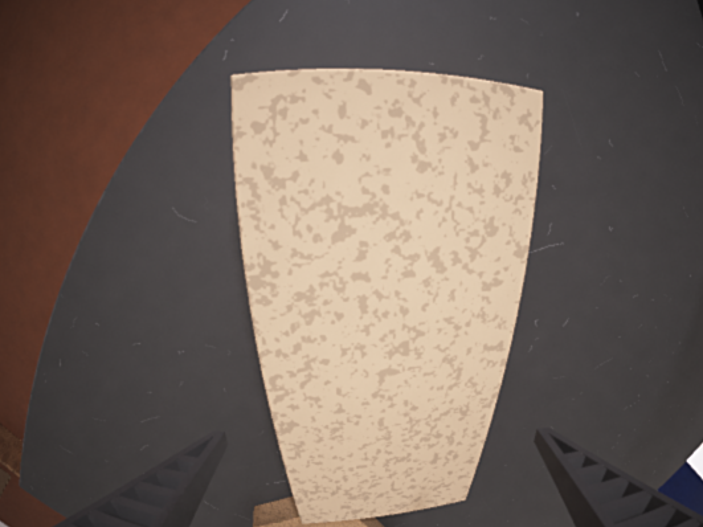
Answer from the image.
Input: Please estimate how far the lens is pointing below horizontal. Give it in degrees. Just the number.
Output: 69
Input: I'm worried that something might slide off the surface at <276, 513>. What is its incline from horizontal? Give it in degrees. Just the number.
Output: 90
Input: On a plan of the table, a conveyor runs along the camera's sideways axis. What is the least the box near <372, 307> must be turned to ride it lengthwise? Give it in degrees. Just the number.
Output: 89
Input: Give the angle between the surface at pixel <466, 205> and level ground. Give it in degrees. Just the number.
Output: 0
